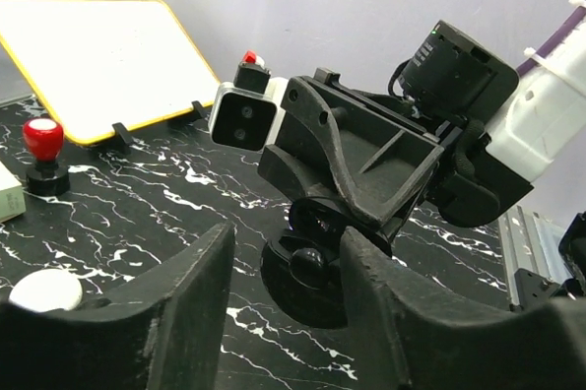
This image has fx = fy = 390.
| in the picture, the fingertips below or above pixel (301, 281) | Above. |
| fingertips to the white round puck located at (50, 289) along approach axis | 50 millimeters. |
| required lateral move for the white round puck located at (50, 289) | Left. |
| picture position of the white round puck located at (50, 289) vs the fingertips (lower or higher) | Lower. |
